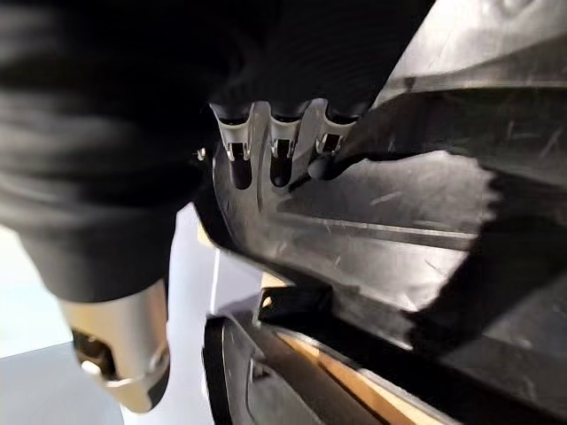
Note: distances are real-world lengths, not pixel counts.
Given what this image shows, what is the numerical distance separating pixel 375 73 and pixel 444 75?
2.89 inches

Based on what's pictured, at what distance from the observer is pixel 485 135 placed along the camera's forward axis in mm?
116

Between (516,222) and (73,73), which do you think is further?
(516,222)

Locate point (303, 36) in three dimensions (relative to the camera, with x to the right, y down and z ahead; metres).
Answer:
(0.007, -0.041, 0.061)

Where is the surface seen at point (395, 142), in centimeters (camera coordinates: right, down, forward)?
(6.4, -4.3, 14.3)

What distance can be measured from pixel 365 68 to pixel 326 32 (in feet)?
0.062

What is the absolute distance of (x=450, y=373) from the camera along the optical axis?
12.8cm

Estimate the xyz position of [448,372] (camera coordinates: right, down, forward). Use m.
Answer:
(0.082, 0.067, 0.129)

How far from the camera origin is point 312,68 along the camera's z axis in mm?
71

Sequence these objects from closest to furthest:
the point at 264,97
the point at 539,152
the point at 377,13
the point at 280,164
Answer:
the point at 377,13, the point at 264,97, the point at 539,152, the point at 280,164

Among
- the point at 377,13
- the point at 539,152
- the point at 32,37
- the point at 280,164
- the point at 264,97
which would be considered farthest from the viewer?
the point at 280,164

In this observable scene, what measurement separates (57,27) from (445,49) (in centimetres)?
14.6

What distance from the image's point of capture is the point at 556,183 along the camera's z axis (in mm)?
100

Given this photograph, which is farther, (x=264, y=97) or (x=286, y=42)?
(x=264, y=97)

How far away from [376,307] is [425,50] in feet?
0.427

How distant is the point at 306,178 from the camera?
19.1 centimetres

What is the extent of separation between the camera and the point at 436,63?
0.127 m

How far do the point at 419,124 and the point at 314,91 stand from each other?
79mm

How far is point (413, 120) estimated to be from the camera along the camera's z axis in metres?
0.136

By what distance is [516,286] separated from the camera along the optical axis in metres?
0.111

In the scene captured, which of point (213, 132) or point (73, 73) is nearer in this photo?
point (73, 73)

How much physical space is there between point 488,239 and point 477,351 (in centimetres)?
4.9

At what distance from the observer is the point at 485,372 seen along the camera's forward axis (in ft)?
0.393
